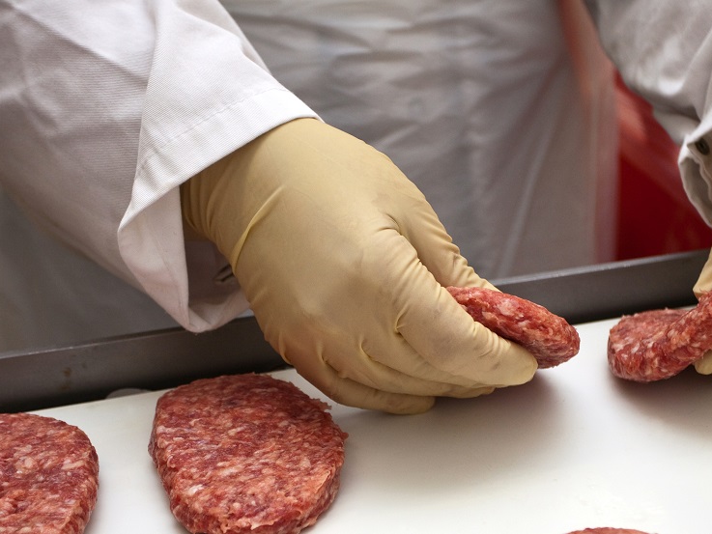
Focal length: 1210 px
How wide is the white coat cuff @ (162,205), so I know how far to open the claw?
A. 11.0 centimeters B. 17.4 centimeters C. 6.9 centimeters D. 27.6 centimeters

A

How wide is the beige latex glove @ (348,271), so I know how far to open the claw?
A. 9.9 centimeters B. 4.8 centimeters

A

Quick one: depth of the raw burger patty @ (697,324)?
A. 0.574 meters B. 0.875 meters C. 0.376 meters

A

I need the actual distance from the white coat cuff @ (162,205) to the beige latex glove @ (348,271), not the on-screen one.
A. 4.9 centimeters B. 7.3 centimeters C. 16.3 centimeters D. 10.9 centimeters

D

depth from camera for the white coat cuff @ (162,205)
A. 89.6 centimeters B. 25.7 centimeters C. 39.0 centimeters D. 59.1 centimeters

D

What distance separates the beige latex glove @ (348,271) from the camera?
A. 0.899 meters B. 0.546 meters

B

